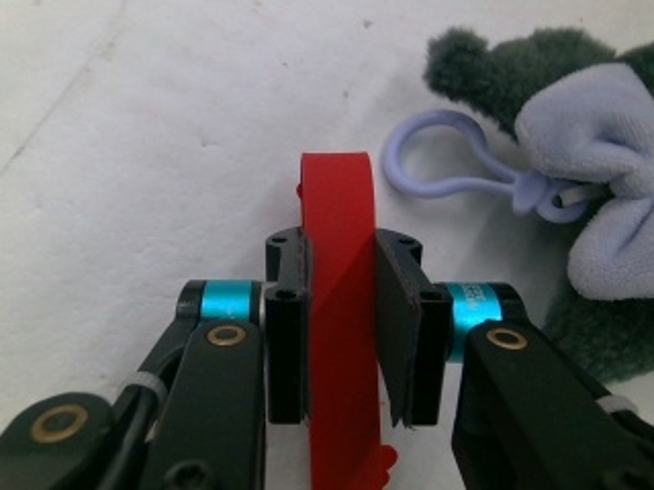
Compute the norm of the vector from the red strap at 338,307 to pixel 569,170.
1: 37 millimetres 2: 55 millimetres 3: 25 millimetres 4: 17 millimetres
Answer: 2
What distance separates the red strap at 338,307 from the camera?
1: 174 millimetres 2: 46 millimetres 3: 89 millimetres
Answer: 3
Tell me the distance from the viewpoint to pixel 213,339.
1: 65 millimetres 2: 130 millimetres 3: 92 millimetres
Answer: 1
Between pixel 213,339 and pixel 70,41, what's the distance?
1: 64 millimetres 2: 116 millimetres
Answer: 2
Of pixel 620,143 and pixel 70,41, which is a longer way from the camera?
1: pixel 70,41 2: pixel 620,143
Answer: 1
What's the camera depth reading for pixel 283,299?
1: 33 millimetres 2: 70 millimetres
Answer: 2
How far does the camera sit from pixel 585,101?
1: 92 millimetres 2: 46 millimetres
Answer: 1
